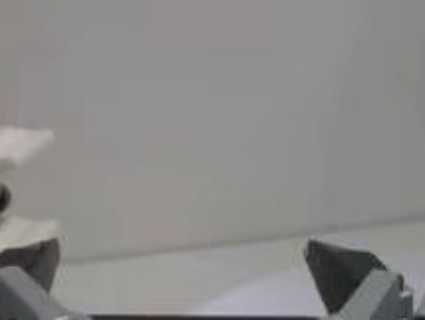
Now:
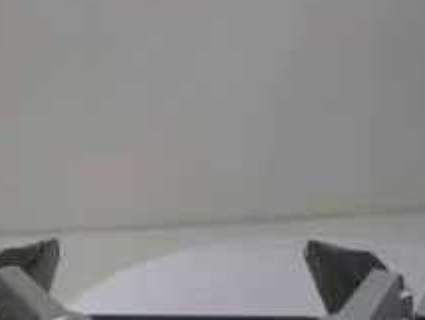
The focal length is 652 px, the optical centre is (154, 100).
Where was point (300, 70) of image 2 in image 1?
[359, 74]
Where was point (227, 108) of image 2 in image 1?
[286, 119]
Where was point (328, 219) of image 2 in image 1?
[399, 223]
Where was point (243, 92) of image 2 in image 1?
[301, 101]
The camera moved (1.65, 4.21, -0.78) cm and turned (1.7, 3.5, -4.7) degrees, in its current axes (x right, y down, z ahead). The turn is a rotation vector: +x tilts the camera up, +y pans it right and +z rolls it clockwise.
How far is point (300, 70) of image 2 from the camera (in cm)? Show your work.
In image 1: (359, 74)
Lens distortion: small
Corrected for the turn = (359, 74) rotated by (-1.7, -3.5, 4.7) degrees = (317, 109)
Parallax in y = 109 - 70 = 39 px
Pixels from centre = 109 - 100 = 9 px
Depth = (focal length · move down - pixels from centre · move ahead) / parallax = (652 · 4.21 - 9 · (-0.78)) / 39 = (2744.92 - (-7.02)) / 39 = 2751.94 / 39 = 70.6 cm
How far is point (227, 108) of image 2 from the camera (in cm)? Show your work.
In image 1: (286, 119)
Lens distortion: small
Corrected for the turn = (286, 119) rotated by (-1.7, -3.5, 4.7) degrees = (242, 147)
Parallax in y = 147 - 108 = 39 px
Pixels from centre = 147 - 100 = 47 px
Depth = (focal length · move down - pixels from centre · move ahead) / parallax = (652 · 4.21 - 47 · (-0.78)) / 39 = (2744.92 - (-36.66)) / 39 = 2781.58 / 39 = 71.3 cm
